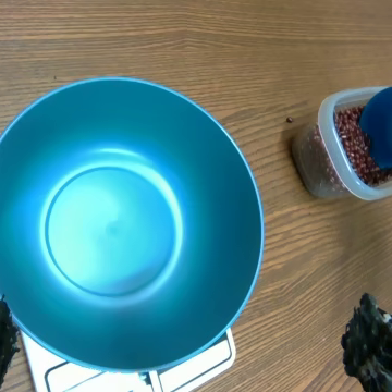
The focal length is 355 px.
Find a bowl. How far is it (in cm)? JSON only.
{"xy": [116, 222], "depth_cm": 25.7}
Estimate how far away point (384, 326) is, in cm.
8.3
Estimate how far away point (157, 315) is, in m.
0.24
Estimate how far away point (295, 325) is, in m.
0.36
